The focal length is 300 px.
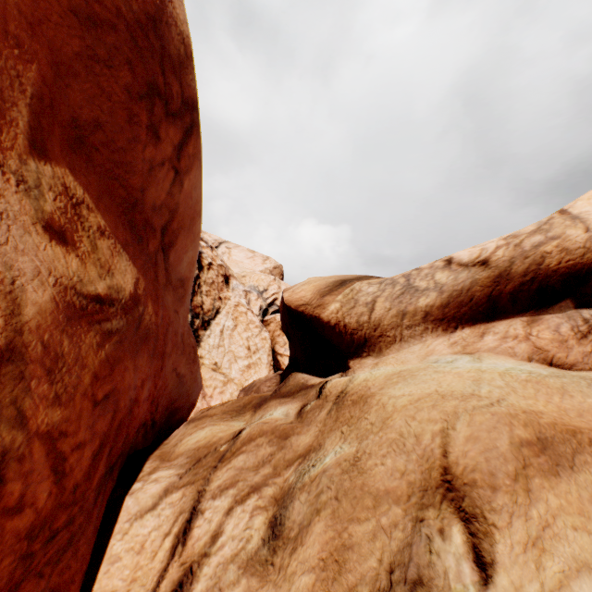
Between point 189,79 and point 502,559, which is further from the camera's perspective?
point 189,79

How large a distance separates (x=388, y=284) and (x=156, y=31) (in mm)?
5341

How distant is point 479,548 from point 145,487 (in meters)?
4.08

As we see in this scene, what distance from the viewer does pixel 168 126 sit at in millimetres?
5020

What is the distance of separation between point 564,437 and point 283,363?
32753mm

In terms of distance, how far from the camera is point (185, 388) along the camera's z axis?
8.11 meters

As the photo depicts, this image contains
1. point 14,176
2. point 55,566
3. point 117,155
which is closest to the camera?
point 14,176

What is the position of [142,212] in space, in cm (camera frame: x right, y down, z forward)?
(-250, -136, 482)

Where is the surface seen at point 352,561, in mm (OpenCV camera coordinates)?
(494, 2301, 2570)

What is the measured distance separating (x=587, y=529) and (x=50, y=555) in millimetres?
4816

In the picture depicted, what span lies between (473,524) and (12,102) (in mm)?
5347

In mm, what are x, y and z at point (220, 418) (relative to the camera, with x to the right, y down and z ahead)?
(-1385, 2251, 5438)

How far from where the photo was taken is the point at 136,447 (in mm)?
5180

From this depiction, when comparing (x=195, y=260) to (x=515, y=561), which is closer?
(x=515, y=561)

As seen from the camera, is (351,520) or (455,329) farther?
(455,329)

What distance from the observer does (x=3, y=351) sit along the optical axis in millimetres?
2305

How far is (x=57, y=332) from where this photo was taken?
9.27ft

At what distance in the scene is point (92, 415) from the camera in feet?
11.2

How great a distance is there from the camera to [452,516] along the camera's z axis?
8.19 feet

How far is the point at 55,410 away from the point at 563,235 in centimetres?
649

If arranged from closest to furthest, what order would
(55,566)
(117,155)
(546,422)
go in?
(546,422) < (55,566) < (117,155)

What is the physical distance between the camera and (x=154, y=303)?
16.4ft

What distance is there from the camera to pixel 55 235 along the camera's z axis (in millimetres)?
2951
